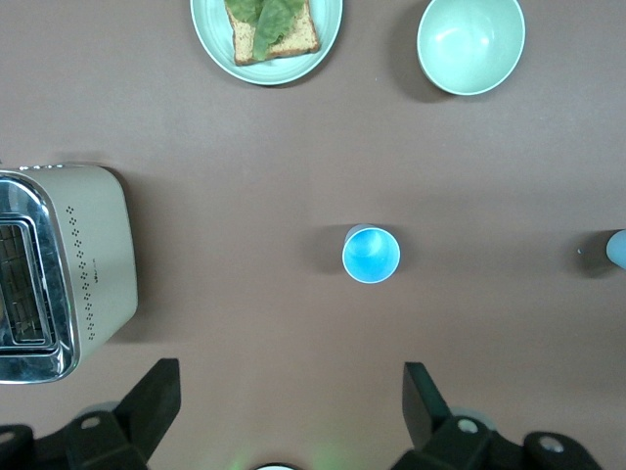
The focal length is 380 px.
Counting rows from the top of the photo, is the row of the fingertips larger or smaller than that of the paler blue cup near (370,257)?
larger
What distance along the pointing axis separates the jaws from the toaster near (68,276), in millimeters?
approx. 262 millimeters
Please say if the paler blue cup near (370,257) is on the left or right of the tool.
right
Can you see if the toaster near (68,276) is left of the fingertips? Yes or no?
yes
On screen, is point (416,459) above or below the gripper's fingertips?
below
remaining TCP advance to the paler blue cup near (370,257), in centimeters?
approx. 40.7 centimeters
